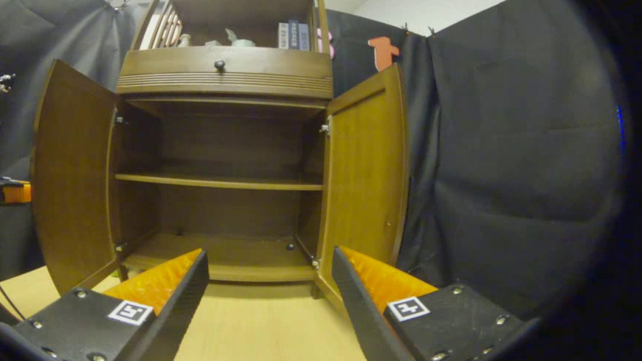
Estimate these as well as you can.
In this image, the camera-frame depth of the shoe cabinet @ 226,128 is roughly 31.6in.
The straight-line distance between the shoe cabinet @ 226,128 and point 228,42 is 17.8in.
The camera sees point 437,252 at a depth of 43.6in.
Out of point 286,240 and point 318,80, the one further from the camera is point 286,240.
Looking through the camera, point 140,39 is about 15.5in away.
